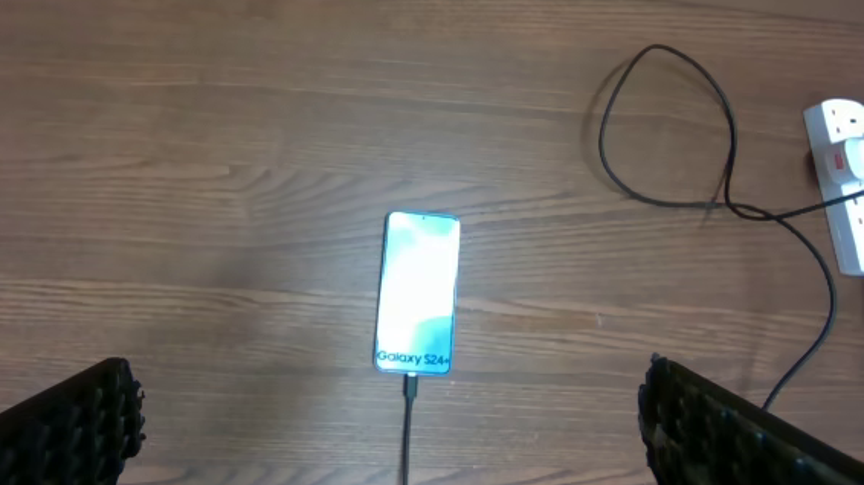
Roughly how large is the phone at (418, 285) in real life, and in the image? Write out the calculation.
Real size ~ 15.8 cm
Endpoints: (411, 372), (425, 212)
Apparent size = sqrt((425 - 411)**2 + (372 - 212)**2) = 161 px
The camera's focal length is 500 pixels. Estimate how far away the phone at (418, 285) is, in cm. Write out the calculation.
Depth = focal length * real size / apparent size = 500 * 15.8 / 161 = 49.1 cm
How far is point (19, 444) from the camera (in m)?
0.063
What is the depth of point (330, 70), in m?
0.537
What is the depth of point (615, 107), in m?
0.574
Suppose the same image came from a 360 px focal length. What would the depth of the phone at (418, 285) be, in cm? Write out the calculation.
Depth = focal length * real size / apparent size = 360 * 15.8 / 161 = 35.3 cm
